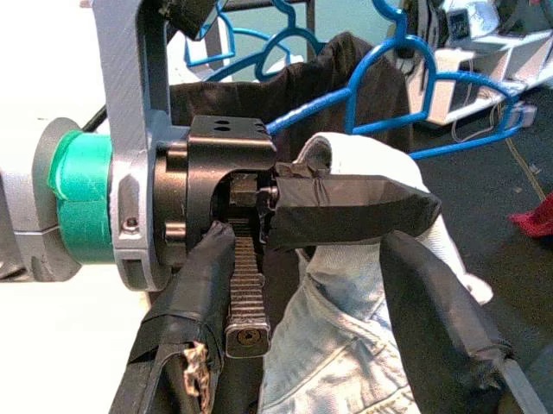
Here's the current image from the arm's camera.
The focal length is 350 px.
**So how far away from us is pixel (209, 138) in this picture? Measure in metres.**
roughly 0.119 metres

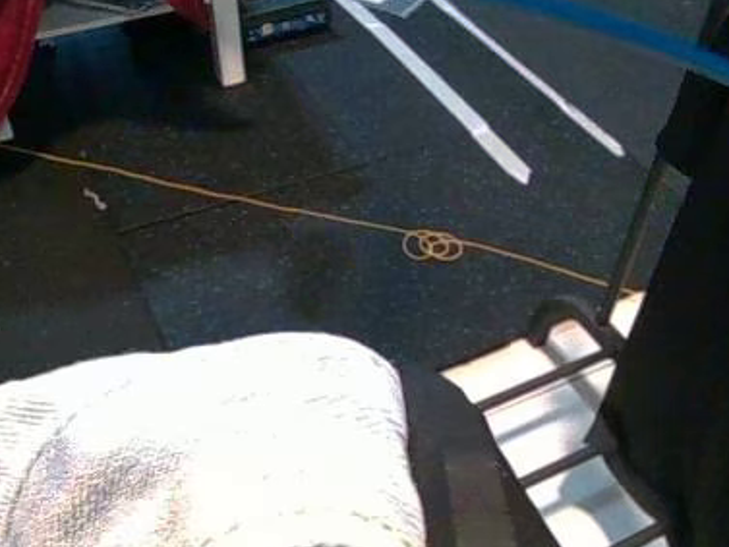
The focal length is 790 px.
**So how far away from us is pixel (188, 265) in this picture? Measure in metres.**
roughly 1.165 metres

